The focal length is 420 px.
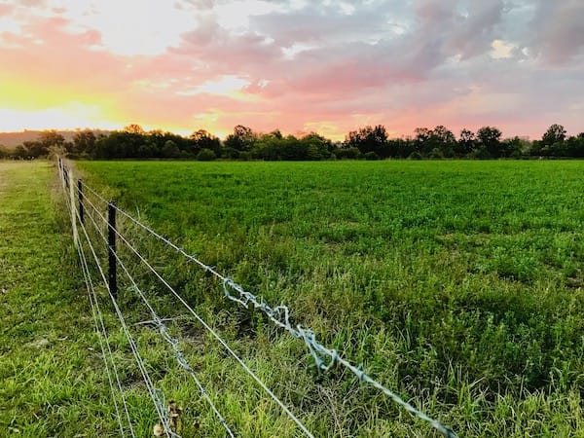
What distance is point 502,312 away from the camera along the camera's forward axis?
4727mm

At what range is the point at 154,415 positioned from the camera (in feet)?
10.8

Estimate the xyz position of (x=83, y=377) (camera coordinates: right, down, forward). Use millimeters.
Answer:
(-1917, 1452, 3877)

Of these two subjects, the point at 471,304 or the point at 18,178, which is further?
the point at 18,178

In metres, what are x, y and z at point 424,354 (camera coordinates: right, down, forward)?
(1.15, 1.17, 3.64)

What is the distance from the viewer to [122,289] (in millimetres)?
5750

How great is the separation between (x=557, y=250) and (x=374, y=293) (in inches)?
192

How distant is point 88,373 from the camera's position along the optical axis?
3945 mm

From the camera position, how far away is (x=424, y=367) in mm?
3570

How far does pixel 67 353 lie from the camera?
4266mm

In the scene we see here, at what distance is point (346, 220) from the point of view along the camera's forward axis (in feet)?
37.2

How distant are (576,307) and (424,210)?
25.4 feet

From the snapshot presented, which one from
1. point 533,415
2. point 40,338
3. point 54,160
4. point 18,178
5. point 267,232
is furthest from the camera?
point 54,160

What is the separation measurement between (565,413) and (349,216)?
8967 millimetres

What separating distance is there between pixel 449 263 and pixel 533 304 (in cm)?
192

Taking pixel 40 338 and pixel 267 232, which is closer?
pixel 40 338

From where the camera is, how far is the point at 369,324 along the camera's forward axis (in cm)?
441

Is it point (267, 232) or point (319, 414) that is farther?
point (267, 232)

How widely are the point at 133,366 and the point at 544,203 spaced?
566 inches

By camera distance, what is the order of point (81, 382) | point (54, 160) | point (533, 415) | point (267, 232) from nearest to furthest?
1. point (533, 415)
2. point (81, 382)
3. point (267, 232)
4. point (54, 160)

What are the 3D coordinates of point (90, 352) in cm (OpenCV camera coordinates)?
(-207, 137, 433)

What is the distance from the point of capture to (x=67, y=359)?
13.6ft

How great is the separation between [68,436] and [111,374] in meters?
0.81
